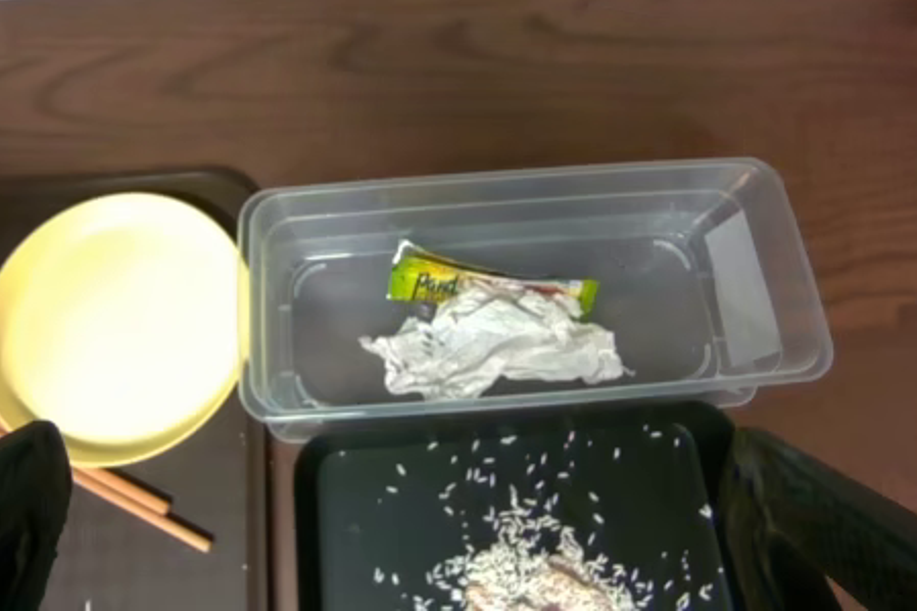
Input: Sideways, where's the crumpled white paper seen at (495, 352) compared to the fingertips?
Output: 6.8 cm right
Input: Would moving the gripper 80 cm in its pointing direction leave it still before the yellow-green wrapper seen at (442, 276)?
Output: Nope
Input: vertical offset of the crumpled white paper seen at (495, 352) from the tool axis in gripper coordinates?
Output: 17.2 cm down
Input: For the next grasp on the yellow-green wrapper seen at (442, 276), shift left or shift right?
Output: Right
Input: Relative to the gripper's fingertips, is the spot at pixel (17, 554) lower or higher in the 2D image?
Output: Lower
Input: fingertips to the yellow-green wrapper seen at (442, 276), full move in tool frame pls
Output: 3.6 cm right; 13.9 cm down; 32.9 cm forward
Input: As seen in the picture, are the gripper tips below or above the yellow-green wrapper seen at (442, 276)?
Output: Below
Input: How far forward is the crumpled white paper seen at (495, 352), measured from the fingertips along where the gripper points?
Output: 28.9 cm
